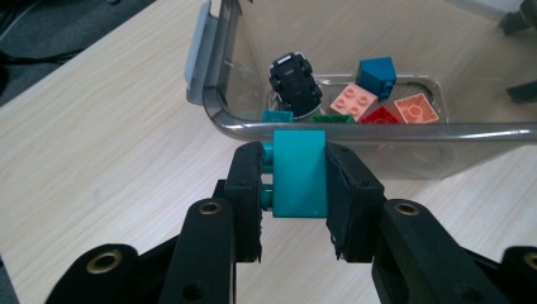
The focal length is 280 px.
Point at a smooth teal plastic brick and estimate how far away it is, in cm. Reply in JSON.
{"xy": [299, 194], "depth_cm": 9.4}
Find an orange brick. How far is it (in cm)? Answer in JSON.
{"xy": [355, 99], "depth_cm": 28.2}
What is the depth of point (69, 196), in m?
0.31
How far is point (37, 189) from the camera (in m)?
0.32
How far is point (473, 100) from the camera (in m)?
0.29
